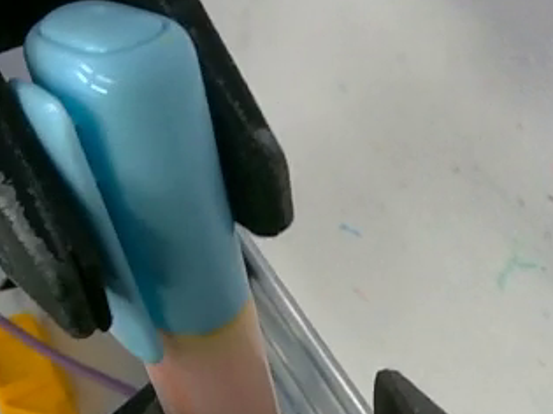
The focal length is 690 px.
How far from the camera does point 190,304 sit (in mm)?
86

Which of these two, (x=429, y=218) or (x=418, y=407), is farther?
(x=429, y=218)

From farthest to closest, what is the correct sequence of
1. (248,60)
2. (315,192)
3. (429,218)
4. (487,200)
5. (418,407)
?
(248,60) → (315,192) → (429,218) → (487,200) → (418,407)

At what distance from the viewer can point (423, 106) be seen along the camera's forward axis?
0.332 m

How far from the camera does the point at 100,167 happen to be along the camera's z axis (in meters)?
0.075

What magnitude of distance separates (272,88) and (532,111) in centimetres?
18.7

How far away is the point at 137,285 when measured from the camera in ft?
0.275

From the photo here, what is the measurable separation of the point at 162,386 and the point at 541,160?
228 mm

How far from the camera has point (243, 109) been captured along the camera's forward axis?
8.4 cm

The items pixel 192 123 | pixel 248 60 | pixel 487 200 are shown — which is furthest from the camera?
pixel 248 60

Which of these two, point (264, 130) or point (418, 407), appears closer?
point (264, 130)

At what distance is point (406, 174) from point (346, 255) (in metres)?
0.073

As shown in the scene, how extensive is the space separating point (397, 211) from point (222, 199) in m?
0.285

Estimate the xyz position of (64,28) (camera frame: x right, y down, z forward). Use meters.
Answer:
(-0.023, -0.019, 0.075)

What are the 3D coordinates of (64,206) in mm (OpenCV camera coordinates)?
(-23, 0, 75)

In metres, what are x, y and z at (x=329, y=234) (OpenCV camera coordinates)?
(0.032, 0.016, 0.414)

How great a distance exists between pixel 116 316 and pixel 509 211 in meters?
0.248

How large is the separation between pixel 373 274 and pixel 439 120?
0.340 feet

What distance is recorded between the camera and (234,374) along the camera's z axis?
0.320ft

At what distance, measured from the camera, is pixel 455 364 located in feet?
1.143

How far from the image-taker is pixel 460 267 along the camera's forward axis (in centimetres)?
33.2

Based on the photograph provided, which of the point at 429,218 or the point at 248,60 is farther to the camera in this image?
the point at 248,60

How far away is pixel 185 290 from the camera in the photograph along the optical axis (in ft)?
0.278
